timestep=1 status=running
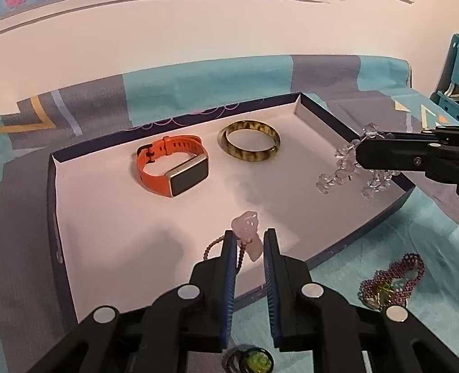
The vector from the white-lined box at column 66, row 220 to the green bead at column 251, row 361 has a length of 7.0 in.
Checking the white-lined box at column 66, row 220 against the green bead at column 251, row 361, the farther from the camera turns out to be the white-lined box.
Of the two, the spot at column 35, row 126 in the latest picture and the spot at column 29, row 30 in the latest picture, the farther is the spot at column 35, row 126 in the latest picture.
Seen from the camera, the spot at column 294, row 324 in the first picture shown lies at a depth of 2.8 in.
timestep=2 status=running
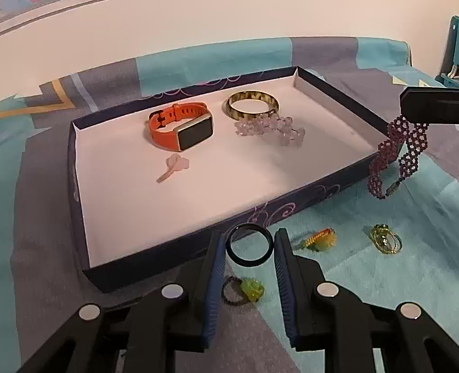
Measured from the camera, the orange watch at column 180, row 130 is 9.6 in away.
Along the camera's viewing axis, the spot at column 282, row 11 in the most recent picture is 15.0 in out.
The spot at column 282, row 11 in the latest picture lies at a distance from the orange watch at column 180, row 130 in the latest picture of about 11.8 in.
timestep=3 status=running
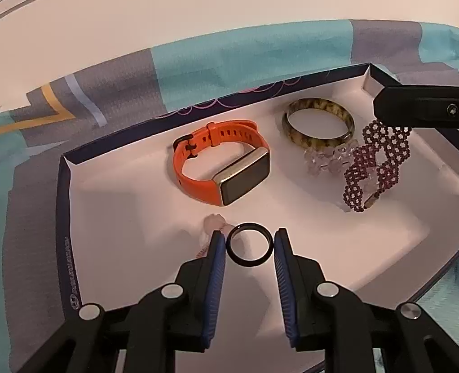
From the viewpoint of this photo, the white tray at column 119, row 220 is 6.8 in away.
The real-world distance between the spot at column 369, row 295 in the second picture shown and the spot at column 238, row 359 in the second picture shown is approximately 3.7 in.
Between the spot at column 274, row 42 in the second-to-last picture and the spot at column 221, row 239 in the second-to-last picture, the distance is 15.3 in.
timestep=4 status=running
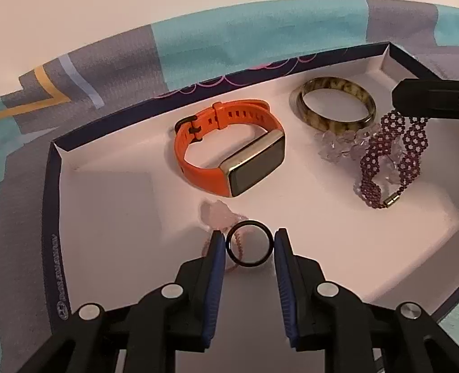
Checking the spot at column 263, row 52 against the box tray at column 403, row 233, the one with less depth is the box tray at column 403, row 233.
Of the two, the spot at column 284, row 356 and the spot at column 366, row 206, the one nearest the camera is the spot at column 284, row 356.
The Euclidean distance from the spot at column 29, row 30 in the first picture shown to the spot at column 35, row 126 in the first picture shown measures 4.7 in.
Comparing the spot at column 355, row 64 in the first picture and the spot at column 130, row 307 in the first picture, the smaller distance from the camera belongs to the spot at column 130, row 307 in the first picture.
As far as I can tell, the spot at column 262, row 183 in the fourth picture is 6.2 in from the camera.
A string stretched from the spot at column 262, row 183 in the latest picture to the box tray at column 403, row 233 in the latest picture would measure 3.4 in.
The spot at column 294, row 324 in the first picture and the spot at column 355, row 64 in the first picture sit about 20.1 in from each other.
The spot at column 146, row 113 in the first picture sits 13.3 in from the camera.
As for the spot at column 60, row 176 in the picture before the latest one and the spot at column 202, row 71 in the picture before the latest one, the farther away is the spot at column 202, row 71 in the picture before the latest one.
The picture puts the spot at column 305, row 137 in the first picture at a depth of 12.1 in.
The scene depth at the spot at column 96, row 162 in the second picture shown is 9.8 in.
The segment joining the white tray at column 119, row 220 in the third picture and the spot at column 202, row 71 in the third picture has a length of 7.0 in.
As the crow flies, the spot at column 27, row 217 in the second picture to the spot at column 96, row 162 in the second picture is 3.5 in.
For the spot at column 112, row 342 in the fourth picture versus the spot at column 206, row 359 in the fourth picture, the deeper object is the spot at column 206, row 359 in the fourth picture.
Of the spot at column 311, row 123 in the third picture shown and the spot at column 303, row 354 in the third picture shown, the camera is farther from the spot at column 311, row 123 in the third picture shown.
